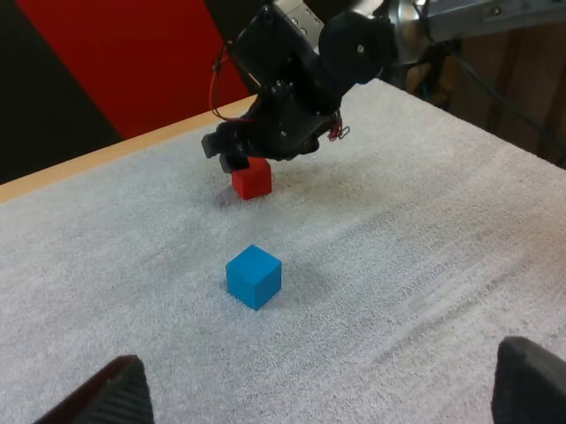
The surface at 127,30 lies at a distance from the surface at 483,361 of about 83.6 cm.
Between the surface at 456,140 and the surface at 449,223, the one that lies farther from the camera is the surface at 456,140.
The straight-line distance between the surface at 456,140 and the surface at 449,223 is 19.0 cm.
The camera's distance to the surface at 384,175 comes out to 70.1 cm.
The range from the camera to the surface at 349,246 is 59.6 cm.
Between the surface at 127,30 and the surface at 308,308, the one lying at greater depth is the surface at 127,30.
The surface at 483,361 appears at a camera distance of 48.2 cm.
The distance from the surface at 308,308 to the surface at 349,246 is 10.2 cm.
